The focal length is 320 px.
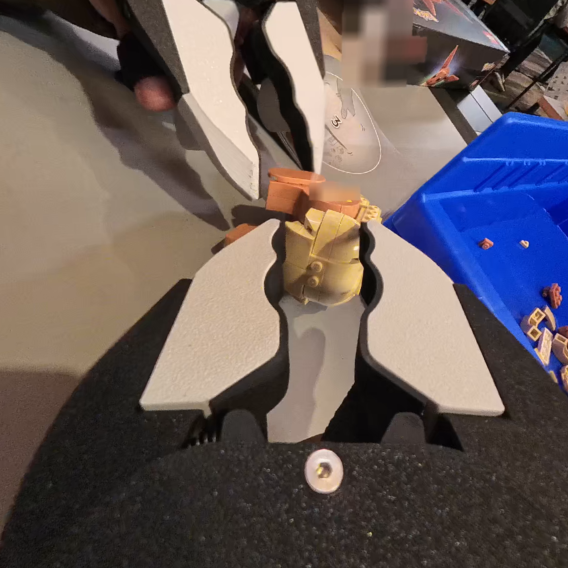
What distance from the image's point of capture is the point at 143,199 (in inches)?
7.60

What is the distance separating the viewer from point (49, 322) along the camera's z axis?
0.508 ft

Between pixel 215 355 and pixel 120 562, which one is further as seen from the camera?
pixel 215 355

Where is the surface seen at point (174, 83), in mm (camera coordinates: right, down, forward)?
(-46, -87, 136)

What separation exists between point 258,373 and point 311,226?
8.3cm

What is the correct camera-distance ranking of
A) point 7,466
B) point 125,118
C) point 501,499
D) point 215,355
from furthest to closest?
point 125,118 → point 7,466 → point 215,355 → point 501,499

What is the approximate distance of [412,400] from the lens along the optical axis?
0.216ft

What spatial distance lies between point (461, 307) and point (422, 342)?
1.8cm

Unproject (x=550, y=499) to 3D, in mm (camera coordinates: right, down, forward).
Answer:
(42, 33, 50)

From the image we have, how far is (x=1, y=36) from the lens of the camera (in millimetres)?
204

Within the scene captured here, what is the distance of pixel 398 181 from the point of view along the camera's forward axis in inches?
11.52

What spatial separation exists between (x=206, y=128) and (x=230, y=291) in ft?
0.30

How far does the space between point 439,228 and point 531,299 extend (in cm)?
15.5

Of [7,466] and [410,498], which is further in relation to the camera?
[7,466]

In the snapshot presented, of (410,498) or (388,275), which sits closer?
(410,498)

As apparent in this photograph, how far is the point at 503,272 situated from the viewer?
0.24 meters

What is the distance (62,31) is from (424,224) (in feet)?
0.90

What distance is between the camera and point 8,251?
0.16 m

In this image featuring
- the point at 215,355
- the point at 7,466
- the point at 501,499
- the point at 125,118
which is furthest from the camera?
the point at 125,118

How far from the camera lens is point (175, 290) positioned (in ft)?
0.31

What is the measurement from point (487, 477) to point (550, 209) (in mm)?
399

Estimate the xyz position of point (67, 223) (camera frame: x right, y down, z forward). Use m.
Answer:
(-0.105, -0.032, 0.174)

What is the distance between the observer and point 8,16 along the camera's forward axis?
0.21 meters
